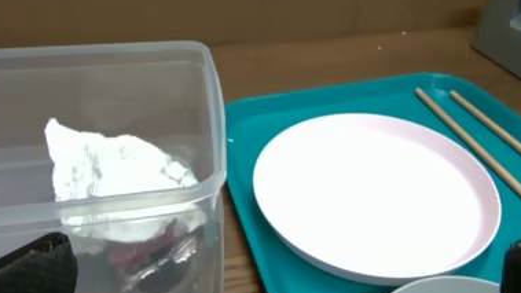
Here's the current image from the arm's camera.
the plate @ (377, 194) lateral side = right
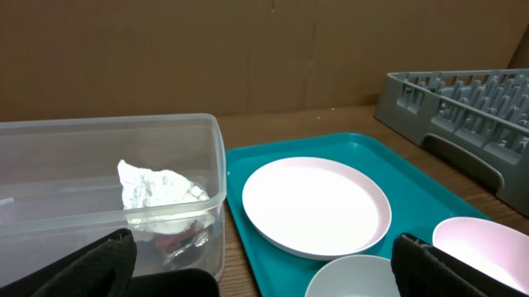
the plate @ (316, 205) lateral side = right
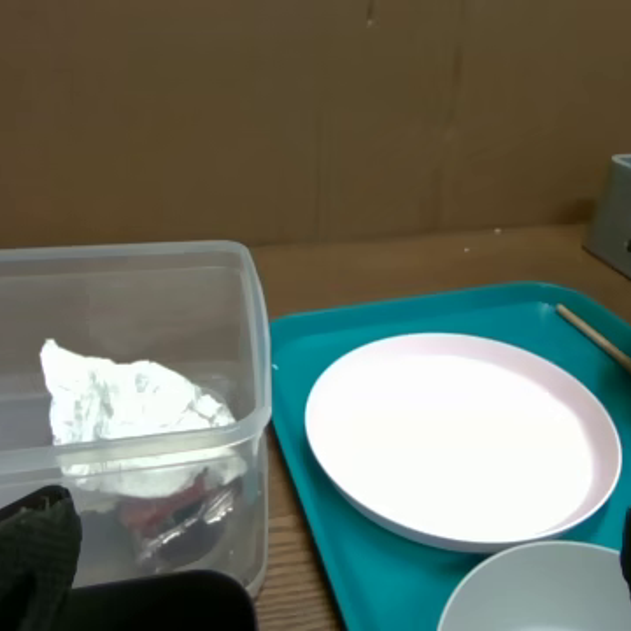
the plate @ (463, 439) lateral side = right
